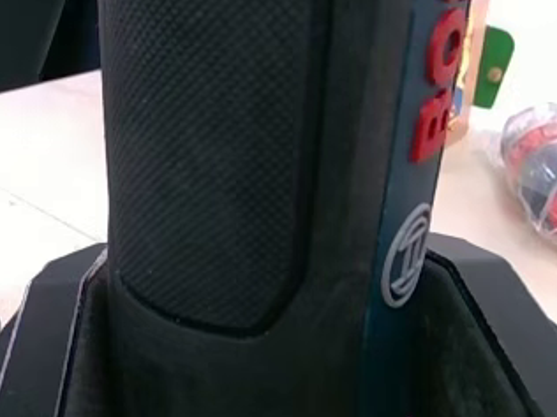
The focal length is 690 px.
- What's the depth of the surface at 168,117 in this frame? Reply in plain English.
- Somewhere near 6.5 cm.
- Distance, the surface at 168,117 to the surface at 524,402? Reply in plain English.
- Just about 4.1 cm.
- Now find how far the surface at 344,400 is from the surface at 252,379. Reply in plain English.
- Estimated: 1.1 cm.
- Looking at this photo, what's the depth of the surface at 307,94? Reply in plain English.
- It's roughly 6.2 cm from the lens.
